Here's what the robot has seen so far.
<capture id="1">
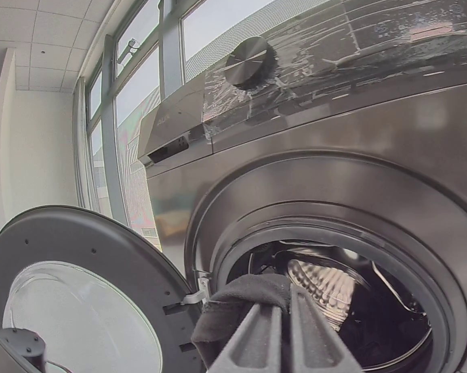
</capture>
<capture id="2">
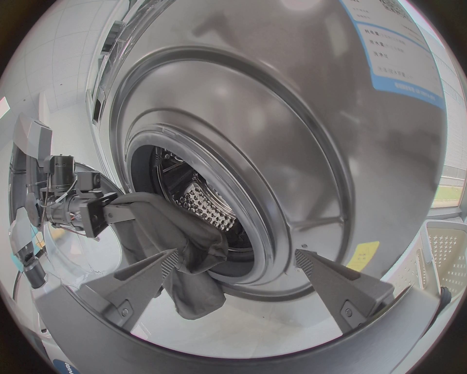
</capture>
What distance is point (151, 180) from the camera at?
The camera is 28.0 centimetres from point (151, 180).
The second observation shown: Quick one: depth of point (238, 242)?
The depth is 32.8 centimetres.
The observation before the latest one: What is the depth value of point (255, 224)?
The camera is 24.5 centimetres from point (255, 224).
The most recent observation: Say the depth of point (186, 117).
8.9 centimetres.
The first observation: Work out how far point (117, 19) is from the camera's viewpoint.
Somewhere near 219.4 centimetres.
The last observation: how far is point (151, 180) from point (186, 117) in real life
About 25.6 centimetres.
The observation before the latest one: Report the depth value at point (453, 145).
About 9.8 centimetres.
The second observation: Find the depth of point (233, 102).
Close to 6.6 centimetres.
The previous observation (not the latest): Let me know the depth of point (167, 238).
Maybe 38.5 centimetres.
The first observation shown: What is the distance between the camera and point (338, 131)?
That's 15.8 centimetres.
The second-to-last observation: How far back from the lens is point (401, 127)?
About 12.3 centimetres from the camera.
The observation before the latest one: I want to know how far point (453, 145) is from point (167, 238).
I get 41.9 centimetres.
